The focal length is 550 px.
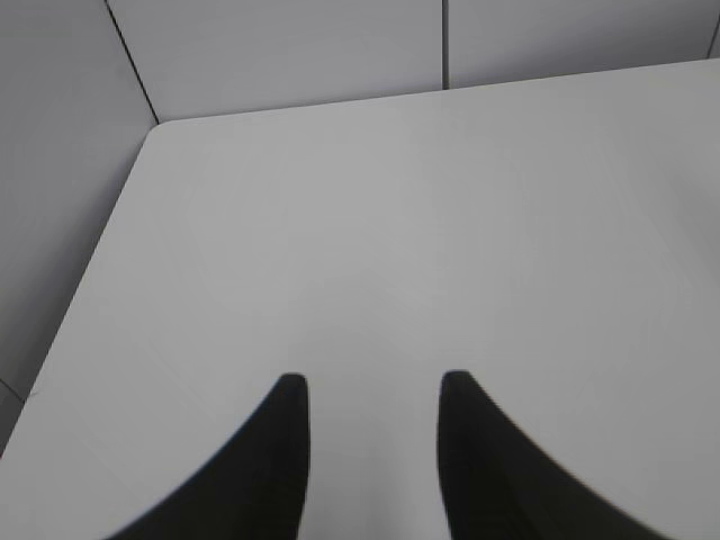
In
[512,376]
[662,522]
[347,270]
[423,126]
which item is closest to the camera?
[662,522]

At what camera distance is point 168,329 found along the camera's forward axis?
470 mm

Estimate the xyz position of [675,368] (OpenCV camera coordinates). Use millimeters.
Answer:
(220, 81, 390)

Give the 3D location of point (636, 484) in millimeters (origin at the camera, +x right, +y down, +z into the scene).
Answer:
(167, 140, 337)

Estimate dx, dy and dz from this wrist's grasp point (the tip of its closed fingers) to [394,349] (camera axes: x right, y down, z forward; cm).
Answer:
(2.4, 4.4, 30.8)

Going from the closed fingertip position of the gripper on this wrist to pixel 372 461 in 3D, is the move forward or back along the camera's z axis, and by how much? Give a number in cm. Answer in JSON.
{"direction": "forward", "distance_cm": 24.6}

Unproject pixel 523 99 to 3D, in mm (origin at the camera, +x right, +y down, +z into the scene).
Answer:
(195, -181, 662)

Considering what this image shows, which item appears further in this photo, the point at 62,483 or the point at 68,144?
the point at 68,144

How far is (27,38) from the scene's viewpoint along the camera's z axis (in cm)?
50.8

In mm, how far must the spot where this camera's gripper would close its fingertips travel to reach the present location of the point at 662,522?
291

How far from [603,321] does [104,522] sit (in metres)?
0.376

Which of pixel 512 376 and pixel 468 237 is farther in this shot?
pixel 468 237

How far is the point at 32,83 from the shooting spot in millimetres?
512

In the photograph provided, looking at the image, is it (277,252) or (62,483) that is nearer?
(62,483)

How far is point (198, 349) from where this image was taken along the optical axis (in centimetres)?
45.1

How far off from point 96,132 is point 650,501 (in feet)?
1.984

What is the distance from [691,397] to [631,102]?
0.376 metres

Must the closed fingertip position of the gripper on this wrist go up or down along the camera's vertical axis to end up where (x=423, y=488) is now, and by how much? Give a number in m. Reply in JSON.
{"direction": "down", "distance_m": 0.117}

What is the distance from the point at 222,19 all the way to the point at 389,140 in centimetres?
23.8

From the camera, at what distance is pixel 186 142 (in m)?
0.685

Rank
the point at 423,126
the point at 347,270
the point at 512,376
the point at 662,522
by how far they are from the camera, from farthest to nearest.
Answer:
the point at 423,126, the point at 347,270, the point at 512,376, the point at 662,522

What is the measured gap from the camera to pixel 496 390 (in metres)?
0.392

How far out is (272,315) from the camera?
0.467m

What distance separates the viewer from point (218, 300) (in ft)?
1.596

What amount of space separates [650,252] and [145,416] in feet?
1.389

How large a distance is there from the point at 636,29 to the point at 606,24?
3.9cm

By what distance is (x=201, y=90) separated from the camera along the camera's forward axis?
2.307 ft
